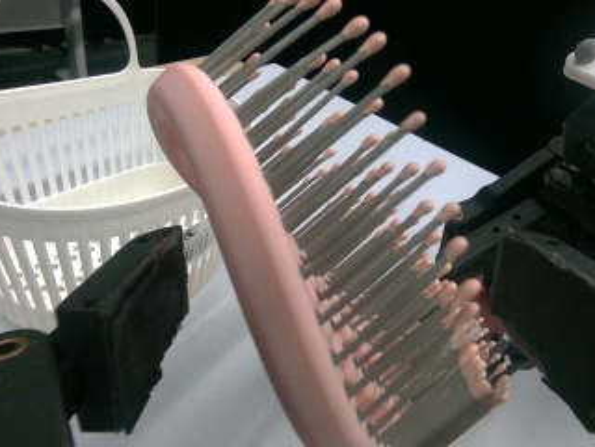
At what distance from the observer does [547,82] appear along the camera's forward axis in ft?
3.39

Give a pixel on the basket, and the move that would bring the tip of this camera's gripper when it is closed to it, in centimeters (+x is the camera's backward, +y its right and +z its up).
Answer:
(30,215), offset (-4.1, -11.3, 1.1)

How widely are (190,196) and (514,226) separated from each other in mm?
142

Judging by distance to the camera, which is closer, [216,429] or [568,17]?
[216,429]

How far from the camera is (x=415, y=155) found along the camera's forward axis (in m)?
0.48

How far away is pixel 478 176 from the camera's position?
0.48 meters

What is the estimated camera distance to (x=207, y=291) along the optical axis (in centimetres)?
27.0

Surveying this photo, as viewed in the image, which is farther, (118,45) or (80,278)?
(118,45)

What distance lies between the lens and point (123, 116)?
0.874 ft

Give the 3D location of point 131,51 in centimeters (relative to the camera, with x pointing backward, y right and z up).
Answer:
(-24.7, -10.1, 10.5)

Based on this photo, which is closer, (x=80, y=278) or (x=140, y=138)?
(x=80, y=278)

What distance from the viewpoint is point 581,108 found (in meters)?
0.14

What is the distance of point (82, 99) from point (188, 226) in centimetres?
10.9

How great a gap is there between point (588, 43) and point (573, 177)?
5.7 centimetres

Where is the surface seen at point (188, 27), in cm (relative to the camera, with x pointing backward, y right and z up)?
(-149.3, -40.1, 72.5)

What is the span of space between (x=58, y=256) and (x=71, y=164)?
0.356 feet

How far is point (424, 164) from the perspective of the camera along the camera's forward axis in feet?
1.54

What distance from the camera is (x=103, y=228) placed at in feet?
0.56
